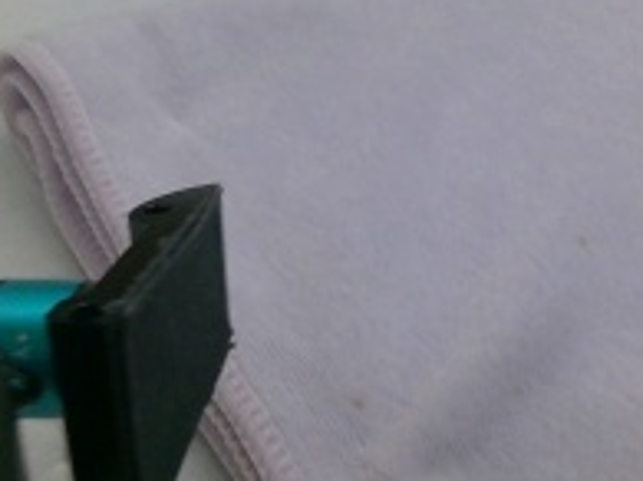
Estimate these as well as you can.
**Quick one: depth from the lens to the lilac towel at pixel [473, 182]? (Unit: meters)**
about 0.206 m

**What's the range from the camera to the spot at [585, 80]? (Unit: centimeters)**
about 25.8 cm

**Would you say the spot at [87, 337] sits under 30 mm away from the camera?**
no

